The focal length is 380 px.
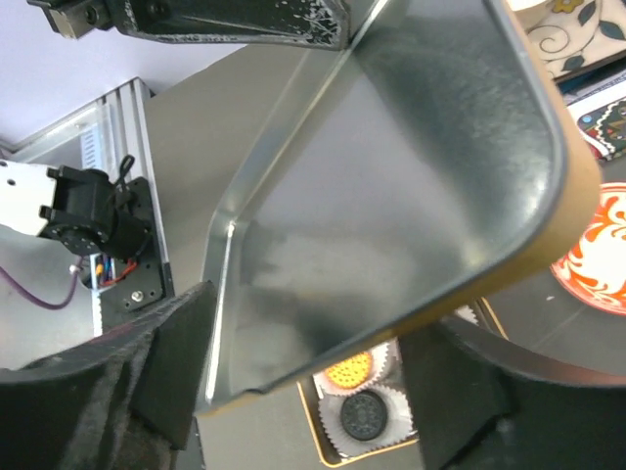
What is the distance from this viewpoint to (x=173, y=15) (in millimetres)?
144

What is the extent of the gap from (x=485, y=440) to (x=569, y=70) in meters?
0.47

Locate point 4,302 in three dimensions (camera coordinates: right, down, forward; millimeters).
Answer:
(-478, 99, 587)

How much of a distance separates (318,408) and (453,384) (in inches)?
12.50

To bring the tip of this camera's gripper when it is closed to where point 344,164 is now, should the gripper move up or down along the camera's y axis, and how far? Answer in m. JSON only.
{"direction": "up", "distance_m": 0.045}

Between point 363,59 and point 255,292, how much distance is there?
10.7 centimetres

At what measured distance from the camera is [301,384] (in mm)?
374

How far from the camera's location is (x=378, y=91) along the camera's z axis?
12.3cm

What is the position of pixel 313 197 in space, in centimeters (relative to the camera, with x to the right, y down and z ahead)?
(0.0, -1.6, 14.8)

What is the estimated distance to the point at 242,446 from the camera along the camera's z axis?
415 mm

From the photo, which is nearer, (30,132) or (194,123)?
(194,123)

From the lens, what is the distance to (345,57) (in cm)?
15.0

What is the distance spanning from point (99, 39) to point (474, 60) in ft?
2.23

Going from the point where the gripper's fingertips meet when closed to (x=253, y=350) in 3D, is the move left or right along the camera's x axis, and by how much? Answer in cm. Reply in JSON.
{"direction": "left", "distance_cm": 2.1}

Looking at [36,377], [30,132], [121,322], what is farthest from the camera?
[30,132]

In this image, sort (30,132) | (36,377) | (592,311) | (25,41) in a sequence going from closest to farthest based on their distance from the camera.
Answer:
(36,377)
(592,311)
(25,41)
(30,132)

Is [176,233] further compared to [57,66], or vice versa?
[57,66]

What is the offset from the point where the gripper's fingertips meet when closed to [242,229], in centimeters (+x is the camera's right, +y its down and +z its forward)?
(-3.7, -2.5, 7.0)

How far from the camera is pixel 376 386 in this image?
0.38 m

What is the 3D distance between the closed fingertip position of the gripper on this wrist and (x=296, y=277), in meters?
0.009

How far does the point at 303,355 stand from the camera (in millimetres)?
122

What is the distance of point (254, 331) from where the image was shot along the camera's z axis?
16.4 centimetres

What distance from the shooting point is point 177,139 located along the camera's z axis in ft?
1.94

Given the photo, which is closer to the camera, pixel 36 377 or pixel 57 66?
pixel 36 377

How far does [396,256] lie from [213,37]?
113 millimetres

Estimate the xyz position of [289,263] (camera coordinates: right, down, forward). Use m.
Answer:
(-0.009, 0.010, 0.152)

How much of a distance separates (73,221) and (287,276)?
35.7cm
